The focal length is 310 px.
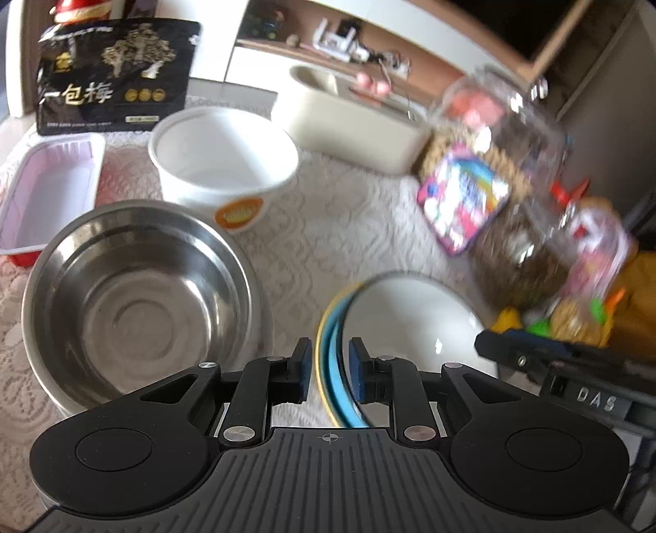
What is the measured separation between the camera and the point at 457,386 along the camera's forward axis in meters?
0.079

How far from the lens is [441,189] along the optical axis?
0.449m

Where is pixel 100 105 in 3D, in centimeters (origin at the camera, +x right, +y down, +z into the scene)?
(-30.5, -21.9, 27.5)

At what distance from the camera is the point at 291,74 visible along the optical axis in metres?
0.379

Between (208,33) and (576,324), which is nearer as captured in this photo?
(576,324)

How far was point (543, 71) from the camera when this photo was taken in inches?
56.17

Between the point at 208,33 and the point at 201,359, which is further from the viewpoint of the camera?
the point at 208,33

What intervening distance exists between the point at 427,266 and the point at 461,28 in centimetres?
176.5

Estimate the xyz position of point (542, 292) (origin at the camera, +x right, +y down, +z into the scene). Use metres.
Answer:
(0.295, 0.029, 0.352)

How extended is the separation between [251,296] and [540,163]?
50.3 cm

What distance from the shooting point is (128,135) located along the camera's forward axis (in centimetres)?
32.6

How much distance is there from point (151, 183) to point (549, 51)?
7.610ft

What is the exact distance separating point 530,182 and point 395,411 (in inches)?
20.37

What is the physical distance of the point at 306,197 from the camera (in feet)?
1.258

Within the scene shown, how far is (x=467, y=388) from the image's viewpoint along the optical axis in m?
0.077

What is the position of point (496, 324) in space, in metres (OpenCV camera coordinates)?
(0.232, 0.075, 0.377)

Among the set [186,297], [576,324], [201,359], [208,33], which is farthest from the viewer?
[208,33]

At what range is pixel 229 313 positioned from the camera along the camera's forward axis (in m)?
0.219

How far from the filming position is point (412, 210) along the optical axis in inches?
17.56

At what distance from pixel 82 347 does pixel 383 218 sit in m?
0.385

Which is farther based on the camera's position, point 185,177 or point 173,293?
point 185,177

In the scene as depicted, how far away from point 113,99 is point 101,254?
9.81 inches

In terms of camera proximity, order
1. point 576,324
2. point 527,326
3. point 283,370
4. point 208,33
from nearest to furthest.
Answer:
1. point 283,370
2. point 576,324
3. point 527,326
4. point 208,33
